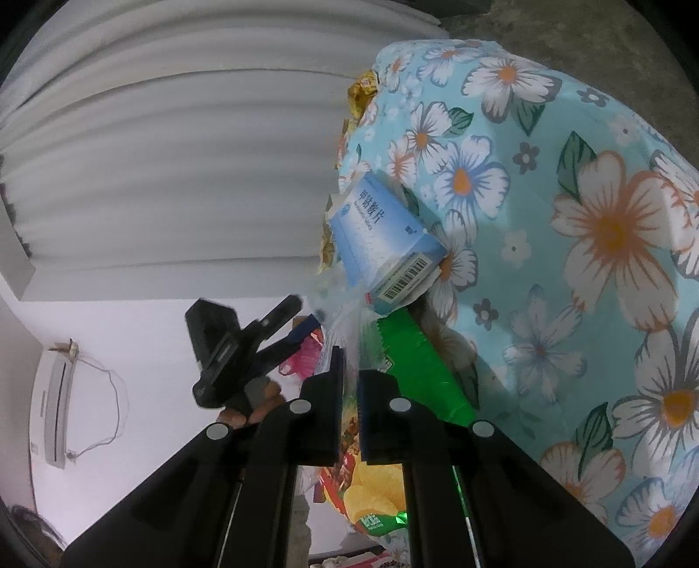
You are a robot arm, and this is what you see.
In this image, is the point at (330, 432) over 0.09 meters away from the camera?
no
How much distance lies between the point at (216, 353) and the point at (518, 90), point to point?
The distance is about 0.339 meters.
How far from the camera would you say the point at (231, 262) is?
The point at (231, 262) sits about 1.233 meters away.
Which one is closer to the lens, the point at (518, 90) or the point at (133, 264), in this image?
I'd say the point at (518, 90).
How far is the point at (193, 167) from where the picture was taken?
Looks like 0.853 meters.
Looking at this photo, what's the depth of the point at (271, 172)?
It's about 0.957 meters away.
